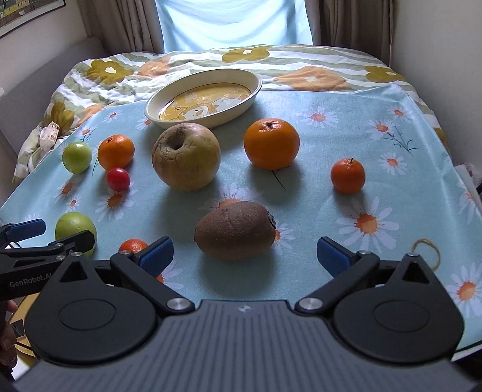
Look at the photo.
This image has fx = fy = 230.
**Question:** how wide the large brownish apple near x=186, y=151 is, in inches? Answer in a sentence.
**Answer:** Side to side, the width of the large brownish apple near x=186, y=151 is about 2.7 inches.

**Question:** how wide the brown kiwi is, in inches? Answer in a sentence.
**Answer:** Side to side, the width of the brown kiwi is about 1.7 inches.

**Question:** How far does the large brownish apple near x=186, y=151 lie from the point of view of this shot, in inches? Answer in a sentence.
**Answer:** In this image, the depth of the large brownish apple near x=186, y=151 is roughly 7.9 inches.

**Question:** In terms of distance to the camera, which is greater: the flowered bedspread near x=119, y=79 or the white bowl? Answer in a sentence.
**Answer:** Of the flowered bedspread near x=119, y=79 and the white bowl, the one sitting further away is the flowered bedspread.

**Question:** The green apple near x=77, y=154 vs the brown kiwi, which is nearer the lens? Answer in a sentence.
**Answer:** Depth-wise, of the green apple near x=77, y=154 and the brown kiwi, the nearer is the brown kiwi.

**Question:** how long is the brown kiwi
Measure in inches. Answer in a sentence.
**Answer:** Taking its longest dimension, the brown kiwi measures about 2.6 inches.

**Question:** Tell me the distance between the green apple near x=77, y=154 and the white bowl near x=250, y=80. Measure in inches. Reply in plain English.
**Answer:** Straight-line distance, the green apple near x=77, y=154 to the white bowl near x=250, y=80: 12.4 inches.

